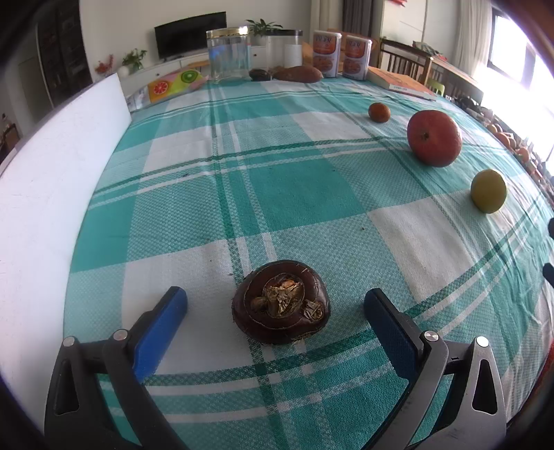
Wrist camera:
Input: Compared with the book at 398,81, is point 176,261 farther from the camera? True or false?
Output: false
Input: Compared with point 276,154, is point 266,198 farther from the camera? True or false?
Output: false
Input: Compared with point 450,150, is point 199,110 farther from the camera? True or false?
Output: true
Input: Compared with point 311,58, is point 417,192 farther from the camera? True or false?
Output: false
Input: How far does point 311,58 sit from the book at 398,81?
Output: Best guess: 23.4cm.
